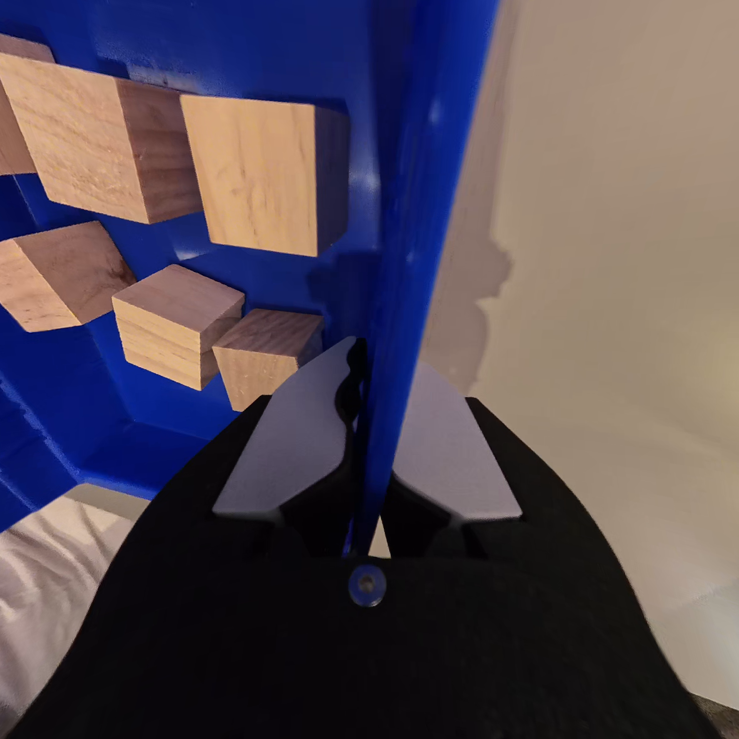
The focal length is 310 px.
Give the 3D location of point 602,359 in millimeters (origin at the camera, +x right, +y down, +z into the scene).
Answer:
(128, -5, 171)

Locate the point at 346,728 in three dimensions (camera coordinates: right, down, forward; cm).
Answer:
(-0.3, 4.2, 3.6)

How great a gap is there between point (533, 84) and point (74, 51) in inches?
6.87

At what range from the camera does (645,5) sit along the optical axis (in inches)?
4.22

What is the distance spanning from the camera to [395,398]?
0.06 meters

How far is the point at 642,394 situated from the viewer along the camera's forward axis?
0.18 meters

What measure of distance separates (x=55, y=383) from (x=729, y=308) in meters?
0.37

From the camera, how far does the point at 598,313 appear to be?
159 millimetres

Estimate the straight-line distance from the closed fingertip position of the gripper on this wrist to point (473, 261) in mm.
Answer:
71

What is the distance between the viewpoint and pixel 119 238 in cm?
15.2

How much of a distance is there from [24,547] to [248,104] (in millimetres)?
485

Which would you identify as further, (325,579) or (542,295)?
(542,295)

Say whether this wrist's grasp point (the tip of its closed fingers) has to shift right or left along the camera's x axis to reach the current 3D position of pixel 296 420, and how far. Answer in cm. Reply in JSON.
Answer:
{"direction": "left", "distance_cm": 2.0}

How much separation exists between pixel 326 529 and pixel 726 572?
0.35 m

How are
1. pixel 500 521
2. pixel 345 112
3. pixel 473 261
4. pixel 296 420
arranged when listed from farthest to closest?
pixel 473 261
pixel 345 112
pixel 296 420
pixel 500 521

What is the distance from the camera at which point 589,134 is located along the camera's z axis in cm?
12.5

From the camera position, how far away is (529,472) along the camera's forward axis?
72mm

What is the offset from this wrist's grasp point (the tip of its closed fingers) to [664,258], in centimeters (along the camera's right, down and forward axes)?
(13.6, -4.1, 0.0)

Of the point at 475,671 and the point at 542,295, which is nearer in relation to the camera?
the point at 475,671

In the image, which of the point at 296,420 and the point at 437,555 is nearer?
the point at 437,555

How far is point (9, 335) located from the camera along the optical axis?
6.31 inches

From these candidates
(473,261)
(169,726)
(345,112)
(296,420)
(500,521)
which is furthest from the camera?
(473,261)

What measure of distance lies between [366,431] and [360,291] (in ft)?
0.26

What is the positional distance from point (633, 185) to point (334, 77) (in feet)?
0.42

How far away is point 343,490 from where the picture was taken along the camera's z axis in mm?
70

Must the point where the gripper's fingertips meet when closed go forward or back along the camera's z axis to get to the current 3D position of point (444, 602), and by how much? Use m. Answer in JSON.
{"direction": "back", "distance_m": 0.096}

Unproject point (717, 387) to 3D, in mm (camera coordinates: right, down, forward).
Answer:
(189, 10, 168)
